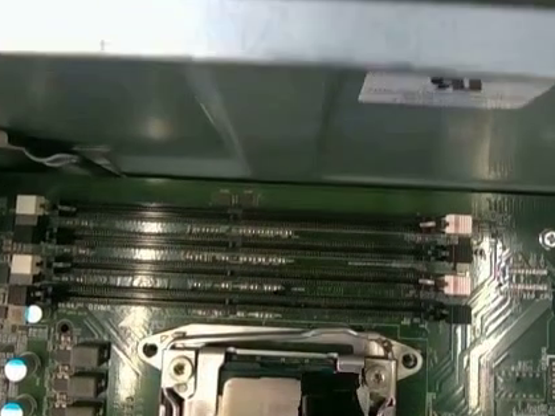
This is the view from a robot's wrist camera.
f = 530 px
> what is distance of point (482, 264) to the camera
19 cm
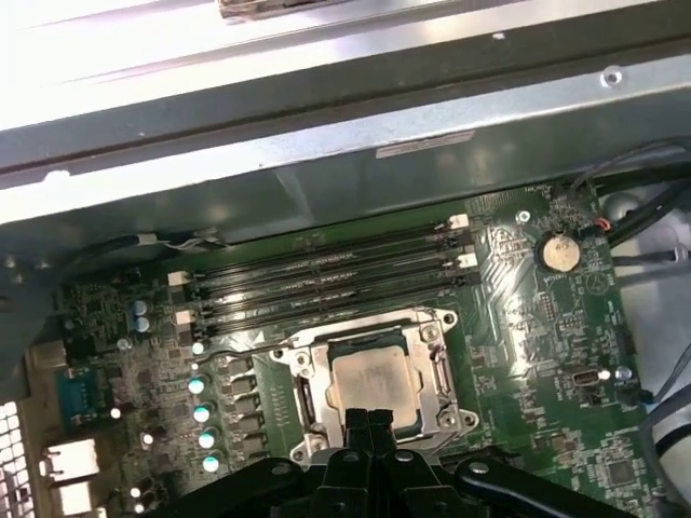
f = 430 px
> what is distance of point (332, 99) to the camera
9 cm
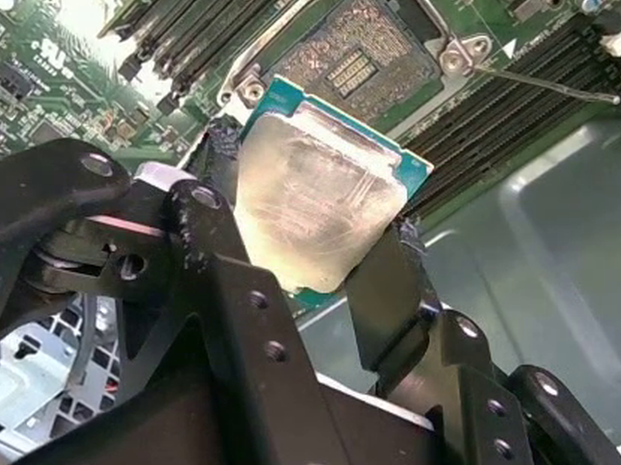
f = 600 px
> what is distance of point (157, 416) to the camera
7 cm
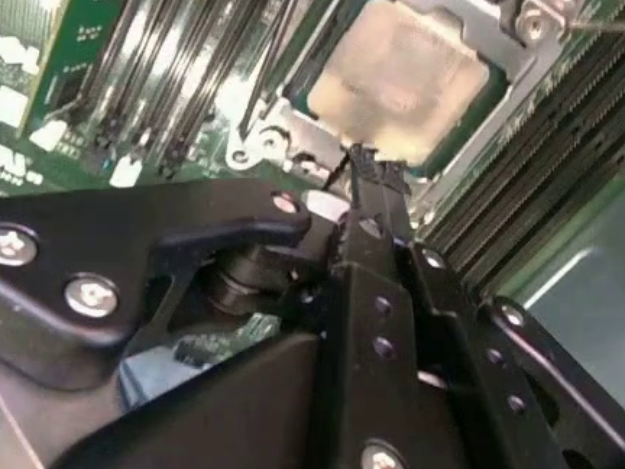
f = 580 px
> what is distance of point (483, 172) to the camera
19 cm
